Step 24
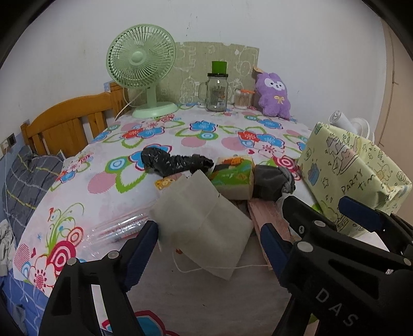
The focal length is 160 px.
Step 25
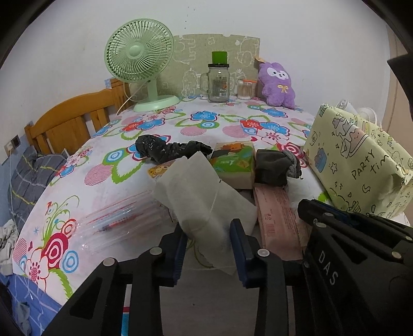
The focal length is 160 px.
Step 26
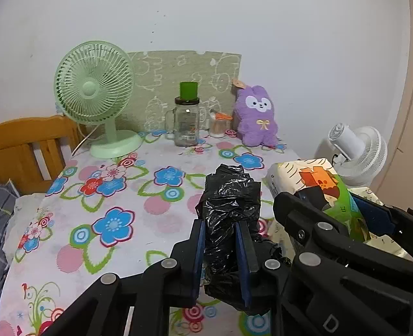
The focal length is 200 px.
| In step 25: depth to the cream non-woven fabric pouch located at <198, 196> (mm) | 107 |
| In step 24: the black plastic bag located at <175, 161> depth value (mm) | 221 |
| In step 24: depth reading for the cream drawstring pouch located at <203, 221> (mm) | 127 |
